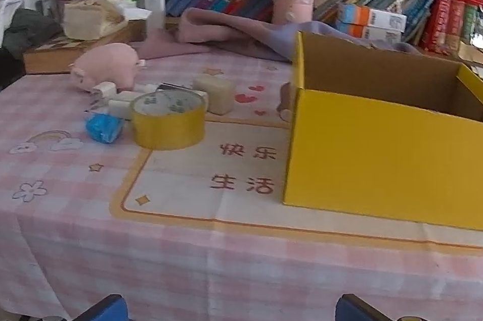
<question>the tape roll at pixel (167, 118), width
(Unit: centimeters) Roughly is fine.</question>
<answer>8 centimeters</answer>
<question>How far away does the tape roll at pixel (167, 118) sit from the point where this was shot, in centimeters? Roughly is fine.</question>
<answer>40 centimeters</answer>
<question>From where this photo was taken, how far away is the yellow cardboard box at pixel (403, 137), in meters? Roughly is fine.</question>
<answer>0.28 meters</answer>
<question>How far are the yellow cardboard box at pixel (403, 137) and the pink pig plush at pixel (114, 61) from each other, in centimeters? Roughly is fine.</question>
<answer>42 centimeters</answer>
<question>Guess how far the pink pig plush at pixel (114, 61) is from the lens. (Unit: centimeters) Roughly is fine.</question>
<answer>51 centimeters</answer>
